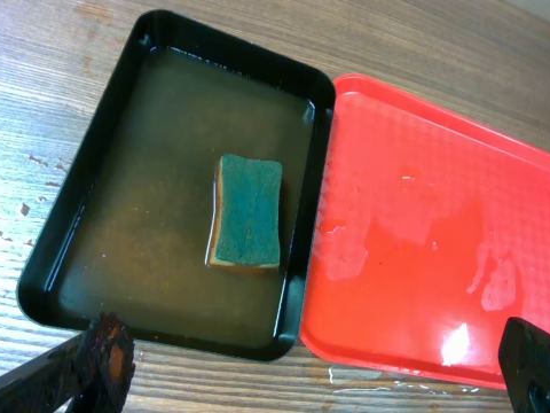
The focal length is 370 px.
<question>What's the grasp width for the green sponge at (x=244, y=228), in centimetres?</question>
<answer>Measured across, the green sponge at (x=244, y=228) comes to 5.1 cm.</answer>
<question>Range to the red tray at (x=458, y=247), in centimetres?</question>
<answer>In this image, the depth of the red tray at (x=458, y=247) is roughly 40.8 cm.</answer>
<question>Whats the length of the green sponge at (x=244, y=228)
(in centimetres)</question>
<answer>The length of the green sponge at (x=244, y=228) is about 9.1 cm.</answer>
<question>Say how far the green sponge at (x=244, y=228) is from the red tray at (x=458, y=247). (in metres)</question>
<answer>The actual distance between the green sponge at (x=244, y=228) and the red tray at (x=458, y=247) is close to 0.242 m.</answer>
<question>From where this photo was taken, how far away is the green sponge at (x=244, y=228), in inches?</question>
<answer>Seen from the camera, the green sponge at (x=244, y=228) lies at a depth of 11.8 in.</answer>
